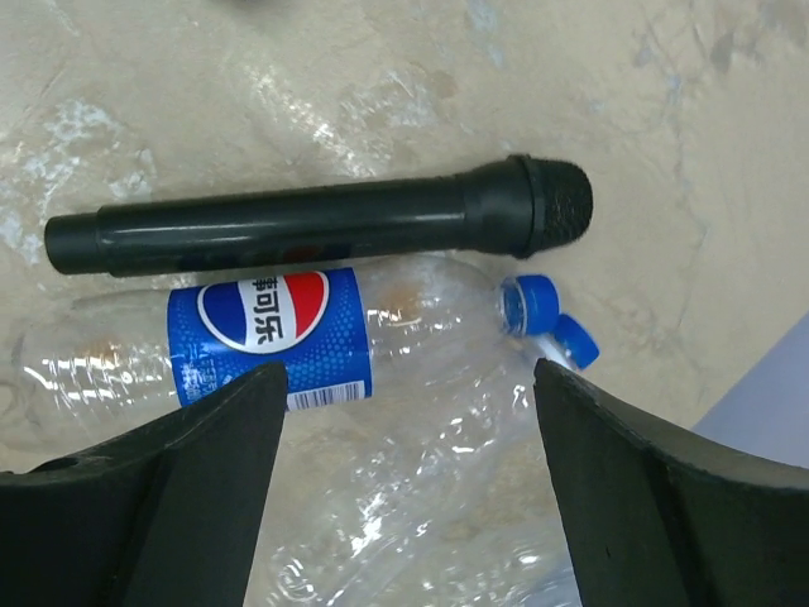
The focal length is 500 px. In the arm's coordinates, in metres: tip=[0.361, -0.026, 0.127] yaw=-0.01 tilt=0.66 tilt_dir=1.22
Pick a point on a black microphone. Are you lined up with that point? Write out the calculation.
Black microphone: pixel (316, 225)
Where the gripper would land if lowered straight down: (372, 314)
Gap right in the picture ≈ -0.020 m
Gap up in the picture ≈ 0.036 m
Picture right, in the arm's axes = (cos(yaw), sin(yaw)) = (cos(-0.01), sin(-0.01)) = (1.000, -0.010)
Picture up, in the arm's axes = (-sin(yaw), cos(yaw)) = (0.010, 1.000)
Move = gap right × picture right + gap up × picture up = -0.020 × (1.000, -0.010) + 0.036 × (0.010, 1.000) = (-0.020, 0.036) m
Goal = tip + move = (0.361, -0.026) + (-0.020, 0.036) = (0.341, 0.010) m
Distance to move = √((-0.020)² + 0.036²) = 0.041 m
Lined up (within 0.02 m)? 0.041 ≥ 0.02, so no
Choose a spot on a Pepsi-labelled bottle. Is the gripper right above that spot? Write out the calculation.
Pepsi-labelled bottle: pixel (272, 335)
Where the gripper would land if lowered straight down: (372, 314)
Gap right in the picture ≈ -0.041 m
Gap up in the picture ≈ -0.005 m
Picture right, in the arm's axes = (cos(yaw), sin(yaw)) = (cos(-0.01), sin(-0.01)) = (1.000, -0.010)
Picture up, in the arm's axes = (-sin(yaw), cos(yaw)) = (0.010, 1.000)
Move = gap right × picture right + gap up × picture up = -0.041 × (1.000, -0.010) + (-0.005) × (0.010, 1.000) = (-0.041, -0.005) m
Goal = tip + move = (0.361, -0.026) + (-0.041, -0.005) = (0.320, -0.031) m
Distance to move = √((-0.041)² + (-0.005)²) = 0.041 m
Lined up (within 0.02 m)? 0.041 ≥ 0.02, so no
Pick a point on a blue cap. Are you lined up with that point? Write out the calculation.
Blue cap: pixel (529, 305)
Where the gripper would land if lowered straight down: (372, 314)
Gap right in the picture ≈ 0.076 m
Gap up in the picture ≈ -0.003 m
Picture right, in the arm's axes = (cos(yaw), sin(yaw)) = (cos(-0.01), sin(-0.01)) = (1.000, -0.010)
Picture up, in the arm's axes = (-sin(yaw), cos(yaw)) = (0.010, 1.000)
Move = gap right × picture right + gap up × picture up = 0.076 × (1.000, -0.010) + (-0.003) × (0.010, 1.000) = (0.076, -0.004) m
Goal = tip + move = (0.361, -0.026) + (0.076, -0.004) = (0.437, -0.030) m
Distance to move = √(0.076² + (-0.004)²) = 0.076 m
Lined up (within 0.02 m)? 0.076 ≥ 0.02, so no
